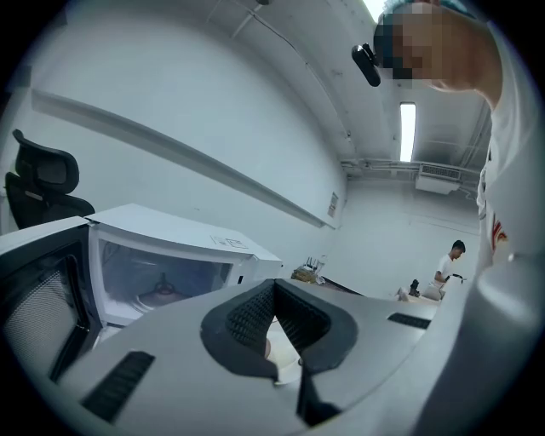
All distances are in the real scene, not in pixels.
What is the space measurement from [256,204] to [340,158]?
8.131 feet

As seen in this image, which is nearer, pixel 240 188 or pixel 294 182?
pixel 240 188

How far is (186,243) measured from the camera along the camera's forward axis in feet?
0.694

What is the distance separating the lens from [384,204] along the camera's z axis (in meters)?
2.595

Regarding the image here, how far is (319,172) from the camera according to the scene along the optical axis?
2.250m

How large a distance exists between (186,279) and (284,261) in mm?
1988

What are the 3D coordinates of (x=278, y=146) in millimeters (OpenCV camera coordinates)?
(66, -920, 1516)

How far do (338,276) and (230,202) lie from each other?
3.196 m

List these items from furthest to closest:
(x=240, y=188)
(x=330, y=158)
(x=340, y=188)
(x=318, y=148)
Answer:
1. (x=340, y=188)
2. (x=330, y=158)
3. (x=318, y=148)
4. (x=240, y=188)

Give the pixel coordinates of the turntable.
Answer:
(160,294)

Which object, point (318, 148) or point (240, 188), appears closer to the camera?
point (240, 188)

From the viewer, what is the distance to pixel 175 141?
0.826m

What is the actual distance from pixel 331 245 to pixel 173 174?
12.189 feet

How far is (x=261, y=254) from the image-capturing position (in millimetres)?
331

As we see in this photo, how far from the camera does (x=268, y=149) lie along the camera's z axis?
4.704 ft

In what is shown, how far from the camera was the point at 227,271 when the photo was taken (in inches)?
11.56

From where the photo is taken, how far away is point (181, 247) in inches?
8.16

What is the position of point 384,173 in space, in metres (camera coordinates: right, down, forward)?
(2.783, -1.114, 2.516)
